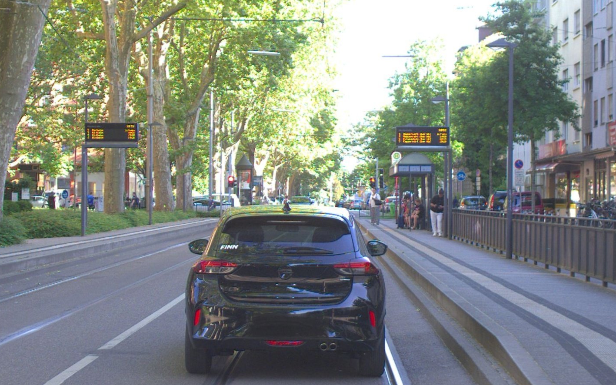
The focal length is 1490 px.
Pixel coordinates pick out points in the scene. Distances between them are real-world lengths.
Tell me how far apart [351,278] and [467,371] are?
69.4 inches

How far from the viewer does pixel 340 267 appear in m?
11.8

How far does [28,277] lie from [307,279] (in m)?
14.9

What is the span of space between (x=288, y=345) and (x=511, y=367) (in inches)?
74.5

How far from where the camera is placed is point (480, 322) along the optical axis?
15446 mm

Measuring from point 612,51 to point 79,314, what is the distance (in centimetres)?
5773

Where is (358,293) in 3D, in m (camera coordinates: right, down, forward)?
(0.40, 0.80, 11.81)

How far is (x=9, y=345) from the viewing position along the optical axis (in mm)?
15154

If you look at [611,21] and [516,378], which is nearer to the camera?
[516,378]

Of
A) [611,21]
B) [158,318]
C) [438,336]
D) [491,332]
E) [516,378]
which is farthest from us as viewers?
[611,21]

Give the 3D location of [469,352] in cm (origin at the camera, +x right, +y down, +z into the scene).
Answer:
(150, 148, 1387)

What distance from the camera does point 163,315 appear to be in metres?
18.6

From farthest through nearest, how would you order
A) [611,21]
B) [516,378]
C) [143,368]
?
1. [611,21]
2. [143,368]
3. [516,378]

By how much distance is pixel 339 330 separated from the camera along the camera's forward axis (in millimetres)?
11735

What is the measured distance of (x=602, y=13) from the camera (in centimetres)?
7596

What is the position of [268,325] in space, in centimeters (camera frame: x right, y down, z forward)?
(-31, 103, 1167)

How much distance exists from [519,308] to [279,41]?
205 feet

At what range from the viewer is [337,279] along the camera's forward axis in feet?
38.9

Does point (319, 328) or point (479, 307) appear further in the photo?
point (479, 307)

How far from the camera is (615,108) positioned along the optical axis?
72.6 meters

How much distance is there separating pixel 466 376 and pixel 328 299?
156cm

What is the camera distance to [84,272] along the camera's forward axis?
95.0ft

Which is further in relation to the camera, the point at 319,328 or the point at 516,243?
the point at 516,243
